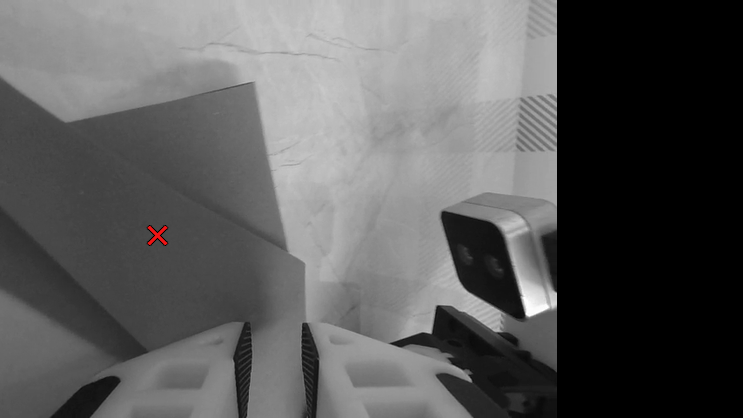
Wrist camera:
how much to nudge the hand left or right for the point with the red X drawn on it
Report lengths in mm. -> Left: 25 mm.
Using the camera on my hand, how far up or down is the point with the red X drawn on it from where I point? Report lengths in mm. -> Up: 36 mm.
